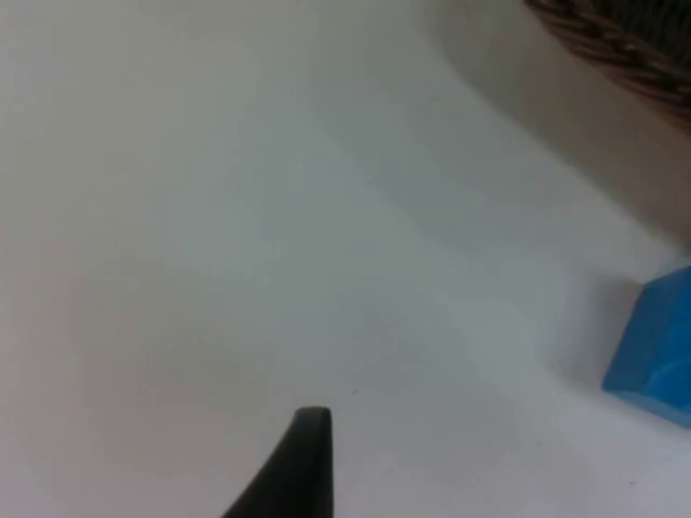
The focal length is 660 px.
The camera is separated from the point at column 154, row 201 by 313 millimetres.
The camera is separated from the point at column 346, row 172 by 304 millimetres.
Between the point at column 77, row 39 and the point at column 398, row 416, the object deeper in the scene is the point at column 77, row 39.
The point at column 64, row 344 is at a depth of 305 millimetres.
